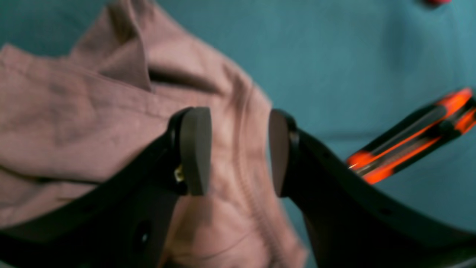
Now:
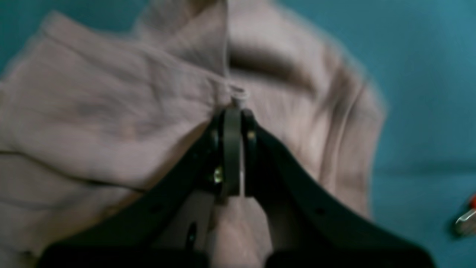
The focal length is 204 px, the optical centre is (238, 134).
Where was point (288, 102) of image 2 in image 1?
[202, 104]
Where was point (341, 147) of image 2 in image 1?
[244, 131]
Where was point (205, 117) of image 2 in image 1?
[138, 122]
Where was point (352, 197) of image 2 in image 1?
[257, 165]
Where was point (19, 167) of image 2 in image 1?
out of view
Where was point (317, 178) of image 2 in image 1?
[230, 155]
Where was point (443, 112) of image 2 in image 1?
[309, 99]
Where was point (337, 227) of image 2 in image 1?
on the gripper
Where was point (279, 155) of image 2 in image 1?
on the gripper
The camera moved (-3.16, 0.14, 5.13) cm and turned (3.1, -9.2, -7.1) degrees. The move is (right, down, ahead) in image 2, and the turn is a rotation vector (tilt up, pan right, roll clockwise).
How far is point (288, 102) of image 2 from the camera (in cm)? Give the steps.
In image 1: (202, 104)
Lens distortion: small
Without the rotation = (202, 104) rotated by (-3.1, 9.2, 7.1) degrees = (238, 113)
Parallax in x = 238 - 288 = -50 px
Pixels from centre = 238 - 238 = 0 px
Depth = (focal length * move right - pixels from centre * move ahead) / parallax = (204 * (-3.16) - 0 * 5.13) / (-50) = (-644.64 - 0) / (-50) = -644.64 / (-50) = 12.9 cm
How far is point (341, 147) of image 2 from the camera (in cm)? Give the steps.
In image 1: (244, 131)
Lens distortion: small
Without the rotation = (244, 131) rotated by (-3.1, 9.2, 7.1) degrees = (277, 145)
Parallax in x = 277 - 341 = -64 px
Pixels from centre = 277 - 238 = 39 px
Depth = (focal length * move right - pixels from centre * move ahead) / parallax = (204 * (-3.16) - 39 * 5.13) / (-64) = (-644.64 - 200.07) / (-64) = -844.71 / (-64) = 13.2 cm
